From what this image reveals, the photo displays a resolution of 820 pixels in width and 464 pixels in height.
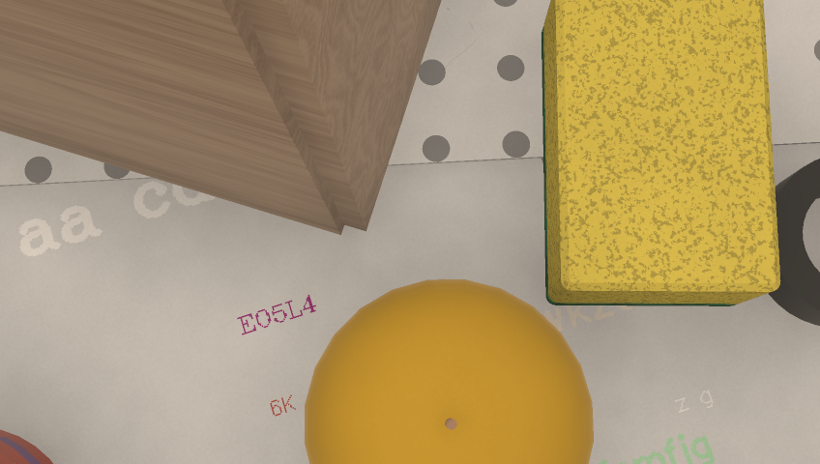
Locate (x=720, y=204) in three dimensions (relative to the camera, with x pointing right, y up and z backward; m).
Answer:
(0.086, 0.008, -0.272)

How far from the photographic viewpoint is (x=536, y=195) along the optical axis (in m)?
0.316

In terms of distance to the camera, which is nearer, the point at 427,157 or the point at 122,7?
the point at 122,7

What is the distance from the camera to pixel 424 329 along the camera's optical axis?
0.243m

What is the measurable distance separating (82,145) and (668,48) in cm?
17.6

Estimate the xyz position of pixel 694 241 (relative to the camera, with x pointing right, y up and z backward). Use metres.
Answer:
(0.078, -0.003, -0.270)

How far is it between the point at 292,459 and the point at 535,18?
162 mm

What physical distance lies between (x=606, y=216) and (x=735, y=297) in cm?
4.7

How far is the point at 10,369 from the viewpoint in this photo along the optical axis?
309 millimetres

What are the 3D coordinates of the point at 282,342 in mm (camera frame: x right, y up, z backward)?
(-40, -35, -309)

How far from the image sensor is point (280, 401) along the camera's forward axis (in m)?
0.306

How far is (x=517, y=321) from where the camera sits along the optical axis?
0.817ft

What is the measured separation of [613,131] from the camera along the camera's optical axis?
0.276m

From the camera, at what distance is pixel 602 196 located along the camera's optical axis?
27.3 cm

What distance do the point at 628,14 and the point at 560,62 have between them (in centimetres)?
2.4

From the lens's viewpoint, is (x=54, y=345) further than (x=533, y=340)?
Yes

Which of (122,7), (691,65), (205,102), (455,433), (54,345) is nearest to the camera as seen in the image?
(122,7)

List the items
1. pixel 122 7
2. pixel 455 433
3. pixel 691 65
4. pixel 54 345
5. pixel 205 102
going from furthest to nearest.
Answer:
1. pixel 54 345
2. pixel 691 65
3. pixel 455 433
4. pixel 205 102
5. pixel 122 7

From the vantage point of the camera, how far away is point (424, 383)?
0.236 m

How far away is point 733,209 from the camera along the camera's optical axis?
0.271 m

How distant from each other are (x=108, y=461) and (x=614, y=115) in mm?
185

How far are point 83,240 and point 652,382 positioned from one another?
18.6 cm

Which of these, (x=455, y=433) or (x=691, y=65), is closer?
(x=455, y=433)
